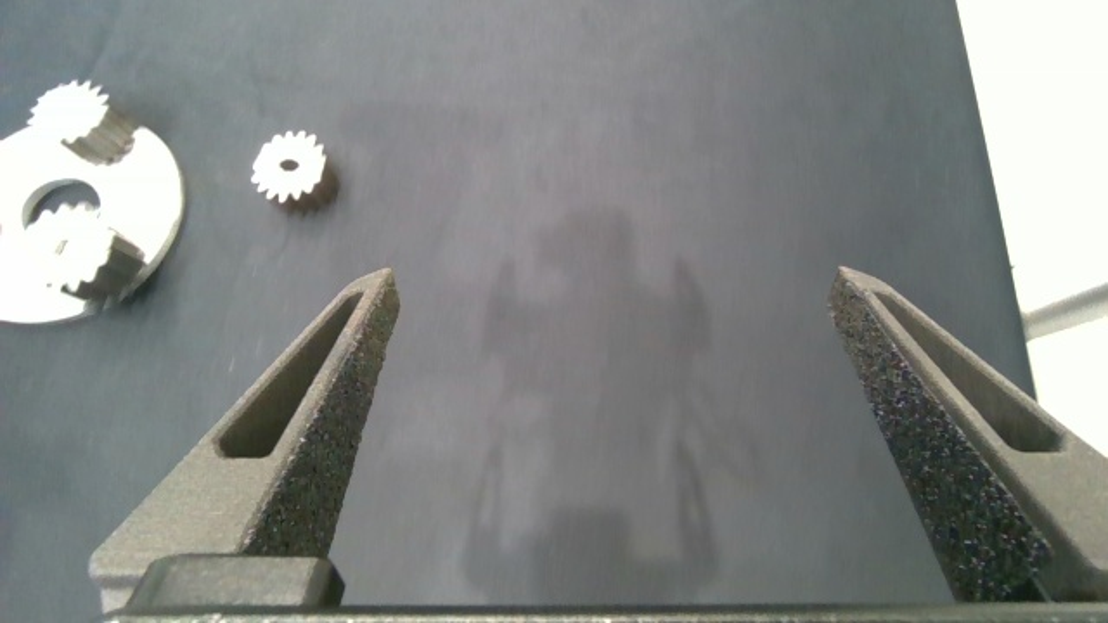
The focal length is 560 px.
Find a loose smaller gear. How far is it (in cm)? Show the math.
Position in the image: (291, 170)
Edge pixels: (275, 135), (307, 210)
Span in the image = sqrt((307 - 275)^2 + (210 - 135)^2) = 82 px
True span ≈ 4.7 cm
Distance = focal length * true span / span in the image = 560 * 4.7 / 82 = 32.1 cm
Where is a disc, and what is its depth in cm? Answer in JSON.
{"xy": [153, 194], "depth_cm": 35.0}
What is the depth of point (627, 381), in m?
0.33
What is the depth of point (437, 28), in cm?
39.5
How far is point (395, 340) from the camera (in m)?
0.33
